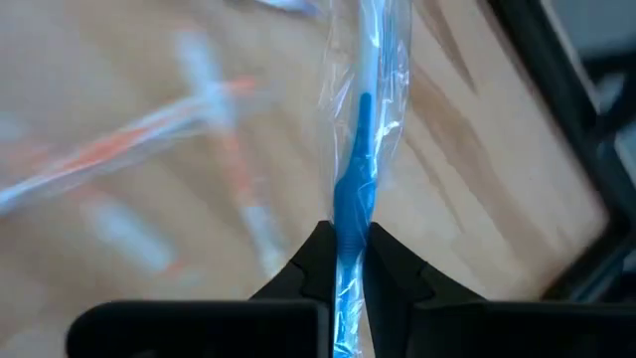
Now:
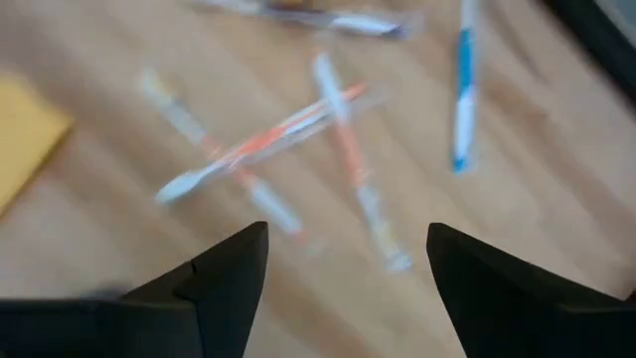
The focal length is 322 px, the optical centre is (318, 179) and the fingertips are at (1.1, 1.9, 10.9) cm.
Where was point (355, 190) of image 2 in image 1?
[242, 210]
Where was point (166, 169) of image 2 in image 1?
out of view
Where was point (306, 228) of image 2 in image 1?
[176, 258]
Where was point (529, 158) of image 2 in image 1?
[450, 175]
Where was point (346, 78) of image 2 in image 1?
[230, 64]
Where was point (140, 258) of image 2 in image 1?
out of view
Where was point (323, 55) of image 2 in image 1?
[199, 33]
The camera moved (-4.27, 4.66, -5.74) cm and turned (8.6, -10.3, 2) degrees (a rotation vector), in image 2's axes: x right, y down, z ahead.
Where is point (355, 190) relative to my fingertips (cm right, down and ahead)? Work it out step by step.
In image 1: (242, 210)
Lens distortion: small
Corrected for the turn = (242, 210) rotated by (-8.6, 10.3, -2) degrees = (302, 260)
Shift in y = 260 - 190 = 70 px
Pixels from centre = 260 - 179 = 81 px
Depth = (focal length × move down - pixels from centre × move ahead) / shift = (322 × 4.66 - 81 × (-5.74)) / 70 = (1500.52 - (-464.94)) / 70 = 1965.46 / 70 = 28.1 cm
Right of the camera = (x - centre x) × depth / focal length = (355 - 318) × 28.1 / 322 = 3.2 cm
Down from the camera = (y - centre y) × depth / focal length = (190 - 179) × 28.1 / 322 = 1.0 cm
From the fingertips = (right, down, depth) - fingertips = (3.2, 1.0, 28.1) - (1.1, 1.9, 10.9) = (2.1, -0.9, 17.2) cm
Between the fingers? no
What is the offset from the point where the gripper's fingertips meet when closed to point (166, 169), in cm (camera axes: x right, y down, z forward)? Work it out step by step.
In image 1: out of view, so can't triangulate
Depth ≈ 26.1 cm
Right of the camera = (x - centre x) × depth / focal length = (166 - 318) × 26.1 / 322 = -12.3 cm
Down from the camera = (y - centre y) × depth / focal length = (169 - 179) × 26.1 / 322 = -0.8 cm
From the fingertips = (right, down, depth) - fingertips = (-12.3, -0.8, 26.1) - (1.1, 1.9, 10.9) = (-13.4, -2.7, 15.2) cm
Between the fingers? no
